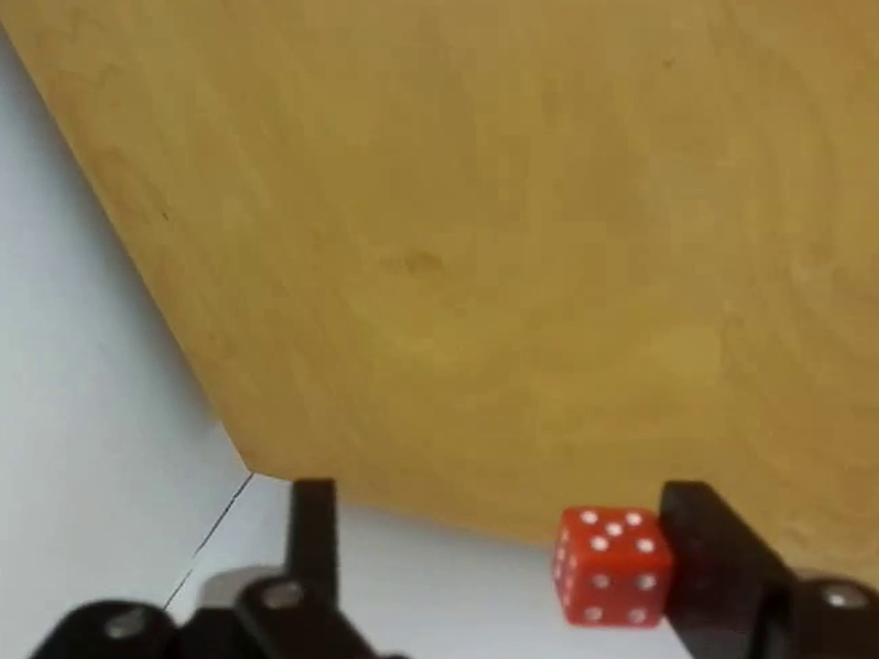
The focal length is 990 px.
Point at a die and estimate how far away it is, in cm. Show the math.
Pixel: (613, 567)
Endpoints: (611, 627), (615, 508)
Size in the image = sqrt((615 - 611)^2 + (627 - 508)^2) = 119 px
Actual size ≈ 1.9 cm
Distance = focal length * actual size / size in the image = 990 * 1.9 / 119 = 15.8 cm
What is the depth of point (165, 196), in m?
0.461
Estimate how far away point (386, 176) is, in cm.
38.0
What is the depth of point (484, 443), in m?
0.481
